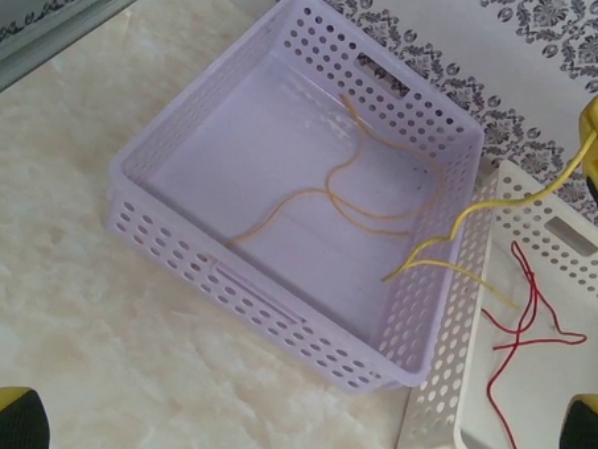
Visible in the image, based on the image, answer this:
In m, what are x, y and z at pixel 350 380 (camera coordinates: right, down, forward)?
(0.039, 0.118, 0.391)

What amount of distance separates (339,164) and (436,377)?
236 millimetres

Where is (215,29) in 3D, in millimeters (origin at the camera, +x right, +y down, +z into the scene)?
(-91, -213, 568)

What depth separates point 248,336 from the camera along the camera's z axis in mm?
400

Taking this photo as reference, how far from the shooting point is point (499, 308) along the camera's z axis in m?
0.55

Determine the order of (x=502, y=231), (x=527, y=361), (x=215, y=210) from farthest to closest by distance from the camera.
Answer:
(x=502, y=231) → (x=527, y=361) → (x=215, y=210)

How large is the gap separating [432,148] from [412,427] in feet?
1.01

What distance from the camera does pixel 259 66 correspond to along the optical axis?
1.849 ft

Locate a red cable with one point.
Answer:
[519,329]

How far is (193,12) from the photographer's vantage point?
56.6 centimetres

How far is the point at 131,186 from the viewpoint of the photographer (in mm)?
323

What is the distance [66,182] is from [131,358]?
14.4cm

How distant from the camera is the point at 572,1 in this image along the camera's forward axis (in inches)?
19.17

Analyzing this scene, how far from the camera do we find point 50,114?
16.42 inches

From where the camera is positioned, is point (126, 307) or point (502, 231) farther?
point (502, 231)

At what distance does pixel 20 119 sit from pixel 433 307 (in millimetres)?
351

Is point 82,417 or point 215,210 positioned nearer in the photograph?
point 82,417

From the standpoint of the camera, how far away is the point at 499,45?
1.762 feet

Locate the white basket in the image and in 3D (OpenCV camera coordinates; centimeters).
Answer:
(453, 435), at (10.3, 14.1, 34.5)
